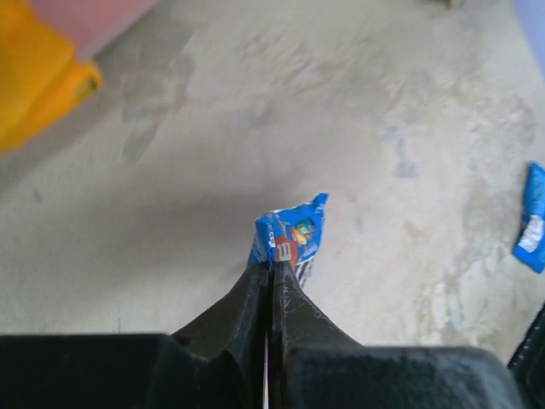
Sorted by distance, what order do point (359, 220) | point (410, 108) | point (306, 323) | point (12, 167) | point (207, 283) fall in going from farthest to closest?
point (410, 108) → point (359, 220) → point (207, 283) → point (12, 167) → point (306, 323)

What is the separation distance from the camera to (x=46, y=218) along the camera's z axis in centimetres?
21.3

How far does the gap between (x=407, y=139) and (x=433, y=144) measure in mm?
39

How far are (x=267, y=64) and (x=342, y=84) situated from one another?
0.250 feet

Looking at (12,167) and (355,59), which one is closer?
(12,167)

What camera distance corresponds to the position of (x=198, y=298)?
0.245 metres

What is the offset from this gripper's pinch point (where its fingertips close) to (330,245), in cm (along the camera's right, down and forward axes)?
(4.8, 0.7, 15.1)

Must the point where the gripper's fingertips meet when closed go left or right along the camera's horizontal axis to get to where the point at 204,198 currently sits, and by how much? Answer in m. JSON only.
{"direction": "left", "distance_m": 0.046}

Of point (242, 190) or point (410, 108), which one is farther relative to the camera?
point (410, 108)

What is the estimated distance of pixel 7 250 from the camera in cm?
20.3

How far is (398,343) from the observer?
32mm

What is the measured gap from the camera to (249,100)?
0.286 metres

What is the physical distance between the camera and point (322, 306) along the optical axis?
0.287 meters

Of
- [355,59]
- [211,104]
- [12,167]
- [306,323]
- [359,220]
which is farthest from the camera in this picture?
[355,59]

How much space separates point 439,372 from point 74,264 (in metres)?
0.226

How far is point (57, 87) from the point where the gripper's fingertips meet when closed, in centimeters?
12.7

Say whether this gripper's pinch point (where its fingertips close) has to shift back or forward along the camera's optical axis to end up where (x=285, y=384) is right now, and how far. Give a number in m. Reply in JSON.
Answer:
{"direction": "back", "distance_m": 0.117}

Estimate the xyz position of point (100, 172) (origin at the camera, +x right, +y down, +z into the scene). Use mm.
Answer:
(-106, -20, 230)

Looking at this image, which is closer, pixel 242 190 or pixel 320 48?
pixel 242 190

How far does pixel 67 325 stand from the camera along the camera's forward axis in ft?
0.688

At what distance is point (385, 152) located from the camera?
34.4cm

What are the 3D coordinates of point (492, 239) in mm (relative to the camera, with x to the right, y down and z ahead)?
(251, 39, 402)

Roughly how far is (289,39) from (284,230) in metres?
0.213

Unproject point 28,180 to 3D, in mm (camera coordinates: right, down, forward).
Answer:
(-138, -14, 212)

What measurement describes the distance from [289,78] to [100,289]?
0.696 ft

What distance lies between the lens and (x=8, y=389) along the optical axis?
0.031 meters

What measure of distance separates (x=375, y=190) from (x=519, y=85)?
0.323 metres
